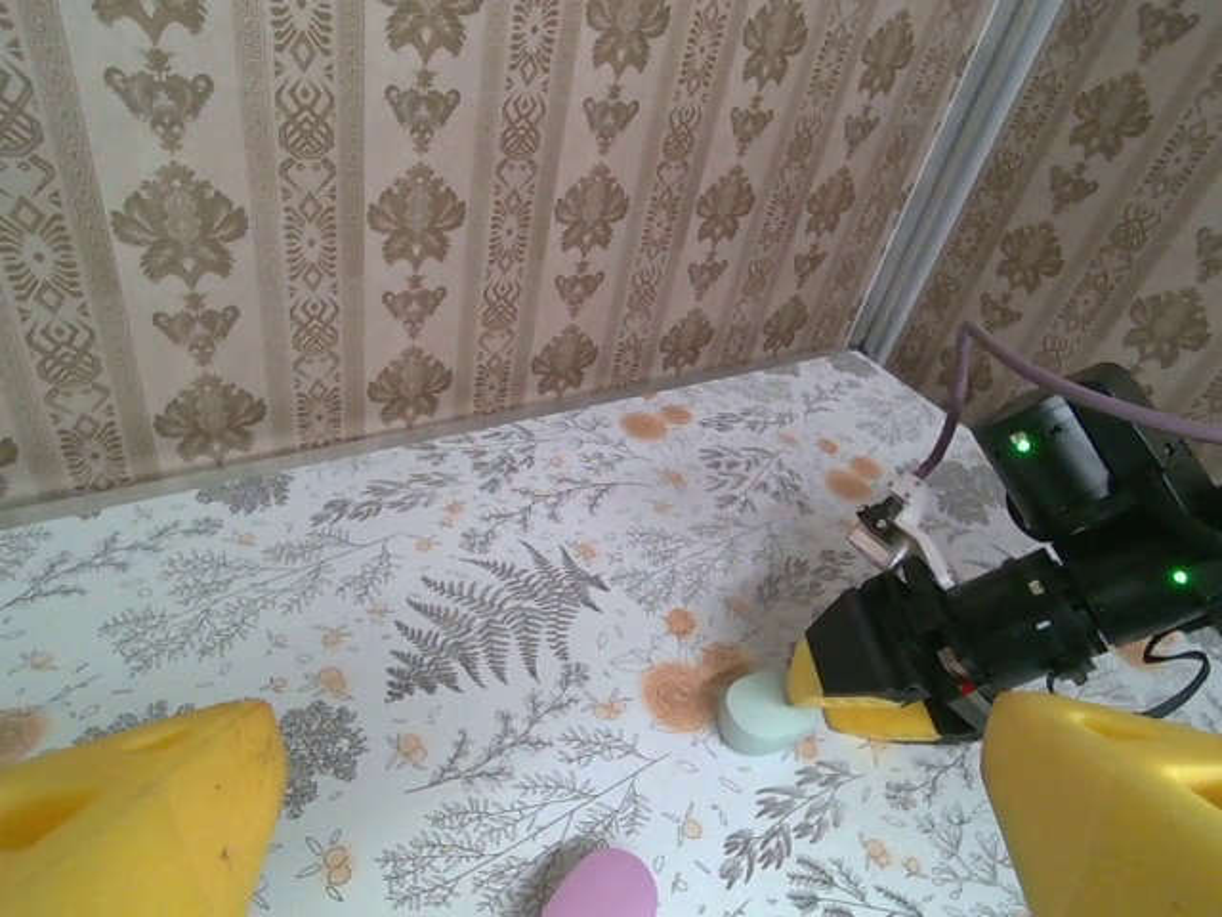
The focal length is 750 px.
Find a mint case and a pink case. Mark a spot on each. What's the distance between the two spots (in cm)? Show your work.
Mint case: pixel (764, 711), depth ≈ 40.9 cm
Pink case: pixel (602, 889), depth ≈ 32.0 cm
Gap across the image ≈ 10.0 cm
Depth gap = 40.9 − 32.0 = 8.9 cm
Distance = √(gap across the image² + depth gap²) = √(10.0² + 8.9²) = 13.4 cm
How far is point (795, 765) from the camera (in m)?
0.416
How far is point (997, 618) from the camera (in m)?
0.362
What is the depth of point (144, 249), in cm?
42.2
